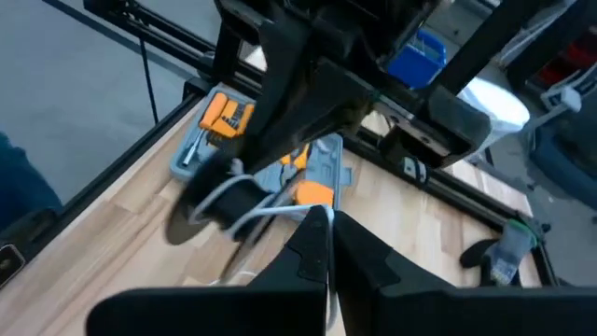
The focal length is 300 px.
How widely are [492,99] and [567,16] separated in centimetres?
264.9

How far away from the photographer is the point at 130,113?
1.35 m

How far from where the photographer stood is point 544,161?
163.0 cm

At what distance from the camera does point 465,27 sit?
12.627 feet

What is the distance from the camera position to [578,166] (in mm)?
1665

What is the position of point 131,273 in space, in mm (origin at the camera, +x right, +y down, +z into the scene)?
(-181, 112, 322)

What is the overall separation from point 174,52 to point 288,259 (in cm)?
59.2

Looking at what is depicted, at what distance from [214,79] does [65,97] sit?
1.11m

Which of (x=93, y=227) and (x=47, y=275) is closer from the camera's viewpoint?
(x=47, y=275)

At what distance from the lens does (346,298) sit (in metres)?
0.08

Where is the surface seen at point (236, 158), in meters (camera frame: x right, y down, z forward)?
(-0.033, -0.006, 0.156)

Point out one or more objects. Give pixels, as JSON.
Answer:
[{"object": "cord", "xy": [293, 211]}]

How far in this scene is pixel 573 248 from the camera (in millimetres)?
2065

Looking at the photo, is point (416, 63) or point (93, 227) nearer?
point (93, 227)

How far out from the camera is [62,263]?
11.96 inches

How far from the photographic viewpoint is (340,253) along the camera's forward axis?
83 mm

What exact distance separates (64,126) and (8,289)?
117.3 cm

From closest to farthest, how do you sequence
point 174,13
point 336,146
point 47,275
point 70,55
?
1. point 47,275
2. point 336,146
3. point 70,55
4. point 174,13
